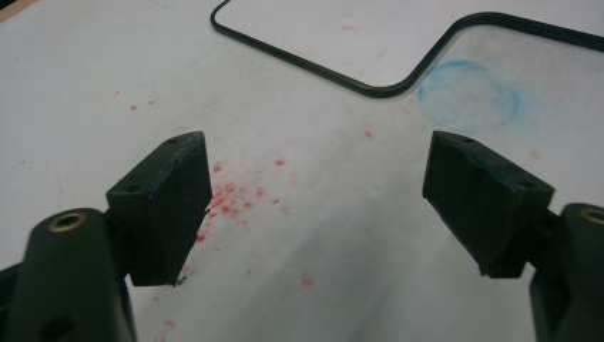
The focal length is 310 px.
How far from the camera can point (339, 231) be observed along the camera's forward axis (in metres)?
0.129

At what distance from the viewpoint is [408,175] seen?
0.136 meters

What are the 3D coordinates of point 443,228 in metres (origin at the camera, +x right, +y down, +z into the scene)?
(0.056, 0.023, 0.122)

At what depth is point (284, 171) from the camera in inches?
5.86

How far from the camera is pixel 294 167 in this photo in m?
0.149

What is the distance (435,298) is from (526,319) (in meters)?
0.028

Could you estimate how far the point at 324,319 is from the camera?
113 millimetres

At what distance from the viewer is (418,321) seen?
10.7cm

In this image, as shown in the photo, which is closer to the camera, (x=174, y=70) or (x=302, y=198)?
(x=302, y=198)

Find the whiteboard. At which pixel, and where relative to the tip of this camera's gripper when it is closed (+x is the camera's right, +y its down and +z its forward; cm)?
(398, 43), offset (5.0, -6.8, 6.8)

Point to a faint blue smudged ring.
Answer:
(467, 91)

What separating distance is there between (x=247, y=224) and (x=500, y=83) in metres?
0.141

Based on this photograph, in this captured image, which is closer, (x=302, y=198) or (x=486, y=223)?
(x=486, y=223)

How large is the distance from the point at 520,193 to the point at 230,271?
0.106 meters

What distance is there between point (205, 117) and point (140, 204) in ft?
0.372

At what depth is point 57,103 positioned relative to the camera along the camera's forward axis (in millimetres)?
212

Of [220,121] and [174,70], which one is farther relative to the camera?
[174,70]

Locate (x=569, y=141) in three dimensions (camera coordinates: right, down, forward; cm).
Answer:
(11.4, -1.3, 13.1)

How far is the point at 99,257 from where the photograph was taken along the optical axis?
0.061 meters
